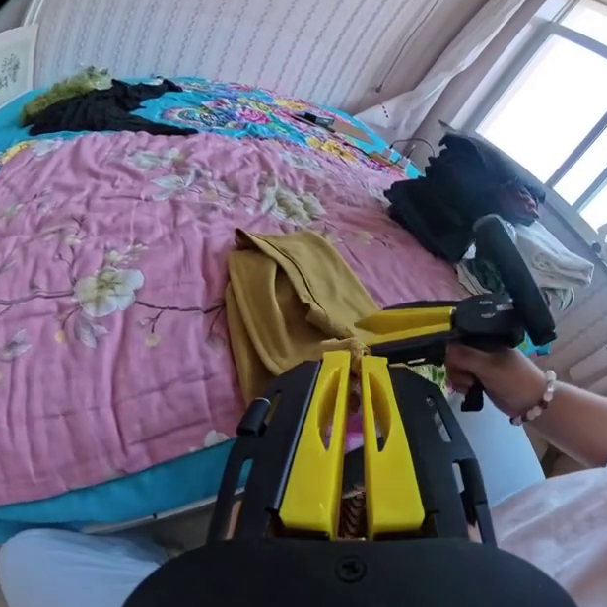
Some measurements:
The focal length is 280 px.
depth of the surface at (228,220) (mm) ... 566
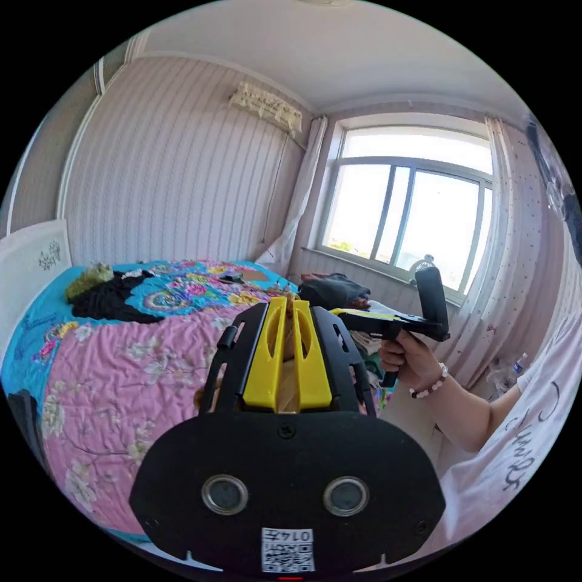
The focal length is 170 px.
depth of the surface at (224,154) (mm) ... 1588
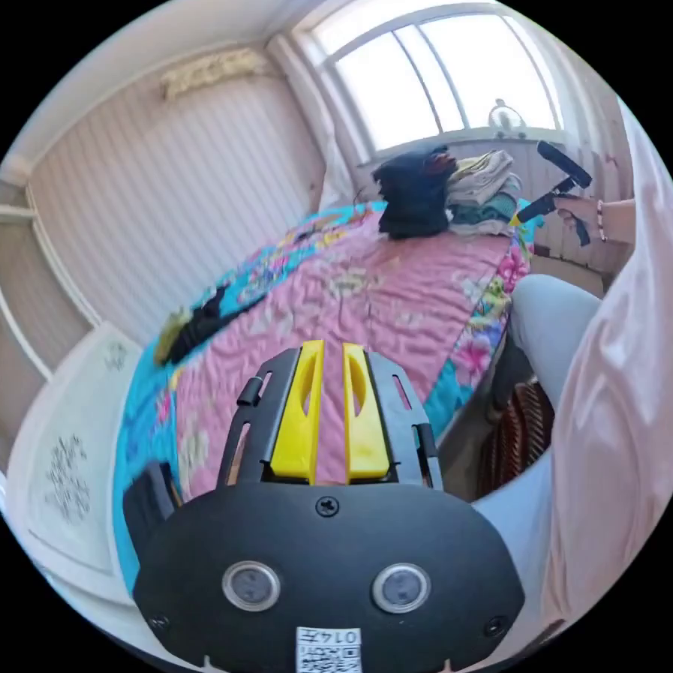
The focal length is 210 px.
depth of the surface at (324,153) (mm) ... 1954
